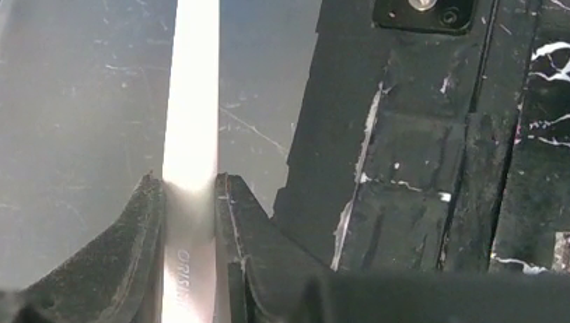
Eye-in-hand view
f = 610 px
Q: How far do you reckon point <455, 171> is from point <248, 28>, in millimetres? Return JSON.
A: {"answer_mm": 200}
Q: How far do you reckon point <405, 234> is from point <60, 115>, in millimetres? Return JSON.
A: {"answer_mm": 333}
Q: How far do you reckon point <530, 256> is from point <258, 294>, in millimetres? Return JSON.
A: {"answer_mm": 353}
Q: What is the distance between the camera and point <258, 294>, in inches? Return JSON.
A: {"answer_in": 2.9}
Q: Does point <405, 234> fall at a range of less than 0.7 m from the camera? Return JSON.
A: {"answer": true}
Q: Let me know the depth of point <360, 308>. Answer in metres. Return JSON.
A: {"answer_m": 0.035}
